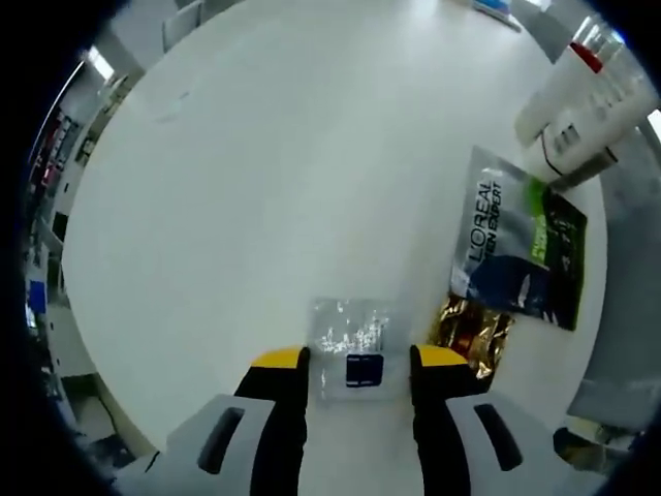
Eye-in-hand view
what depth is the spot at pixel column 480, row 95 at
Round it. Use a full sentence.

Seen from the camera, the spot at pixel column 480, row 95 lies at a depth of 6in.

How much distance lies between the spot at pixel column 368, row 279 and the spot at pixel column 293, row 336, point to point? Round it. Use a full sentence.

The vector from the spot at pixel column 368, row 279 to the spot at pixel column 293, row 336 has a length of 2in.

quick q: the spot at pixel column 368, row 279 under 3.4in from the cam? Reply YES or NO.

NO.

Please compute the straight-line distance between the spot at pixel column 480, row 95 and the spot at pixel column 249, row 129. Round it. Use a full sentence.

In the real scene, the spot at pixel column 480, row 95 and the spot at pixel column 249, row 129 are separated by 9in, point to point.

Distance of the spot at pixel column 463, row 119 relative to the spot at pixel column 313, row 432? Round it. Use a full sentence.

The 3D distance between the spot at pixel column 313, row 432 and the spot at pixel column 463, row 119 comes to 11in.

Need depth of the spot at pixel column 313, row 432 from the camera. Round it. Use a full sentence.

Relative to the camera, the spot at pixel column 313, row 432 sits at a depth of 5in.

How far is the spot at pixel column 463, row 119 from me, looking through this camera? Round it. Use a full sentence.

The range from the camera to the spot at pixel column 463, row 119 is 6in.

